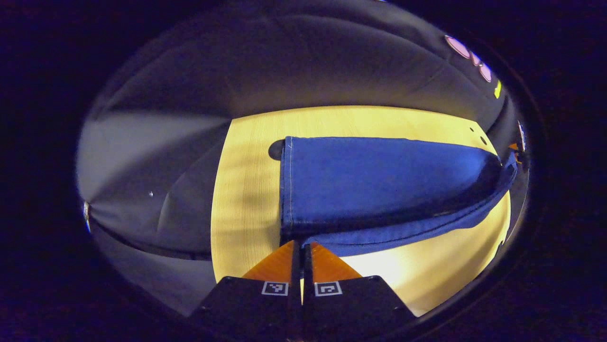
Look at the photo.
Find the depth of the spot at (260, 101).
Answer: Approximately 26.8 cm
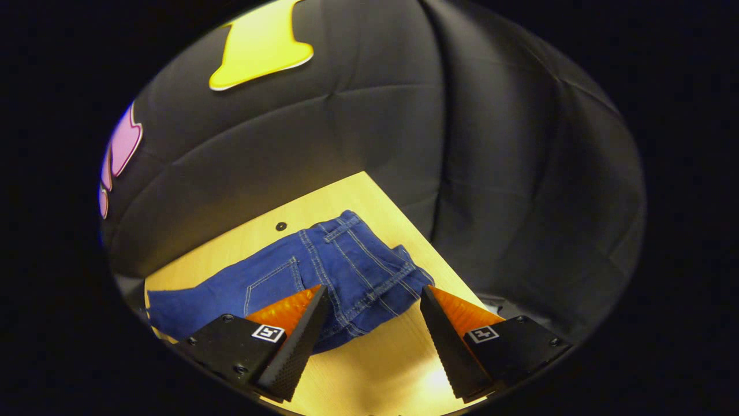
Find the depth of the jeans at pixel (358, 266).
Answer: Approximately 20.6 cm
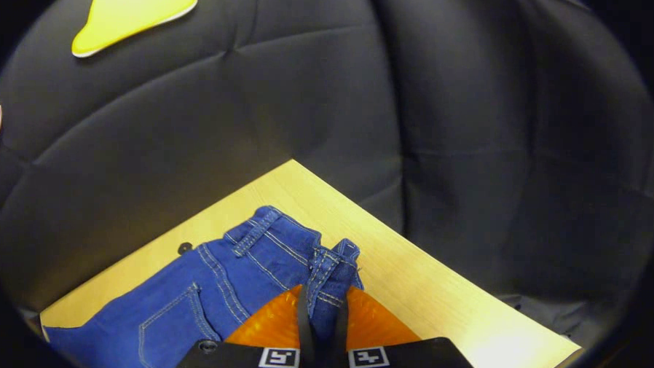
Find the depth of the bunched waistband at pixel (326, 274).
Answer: Approximately 14.1 cm
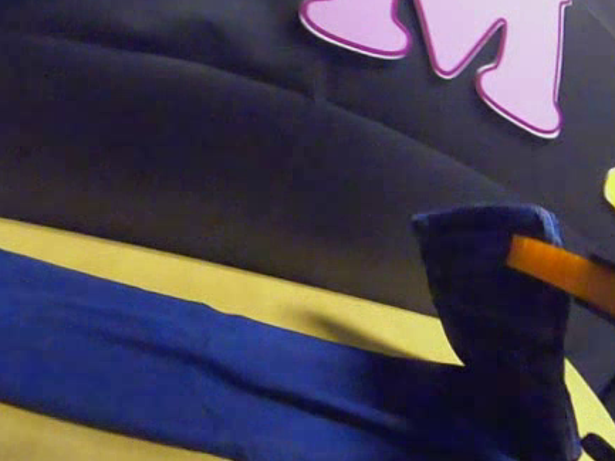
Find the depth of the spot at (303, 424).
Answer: Approximately 32.4 cm
